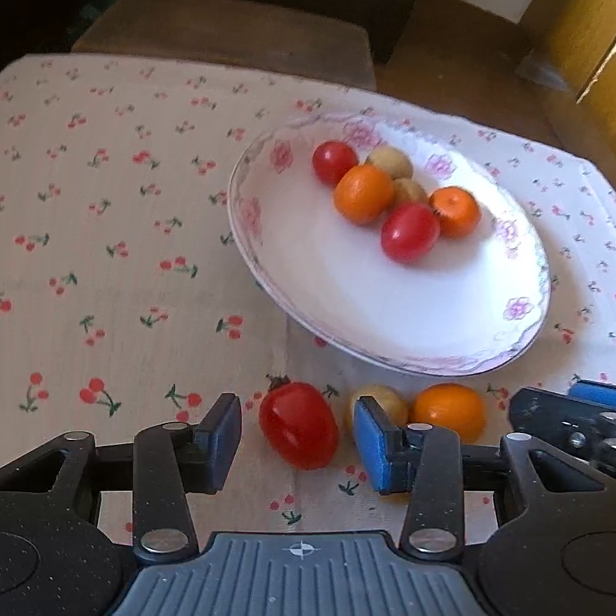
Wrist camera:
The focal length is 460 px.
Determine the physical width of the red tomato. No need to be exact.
28 millimetres

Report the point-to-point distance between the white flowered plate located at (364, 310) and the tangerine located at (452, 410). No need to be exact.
71 millimetres

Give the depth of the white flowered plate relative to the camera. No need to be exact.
230 millimetres

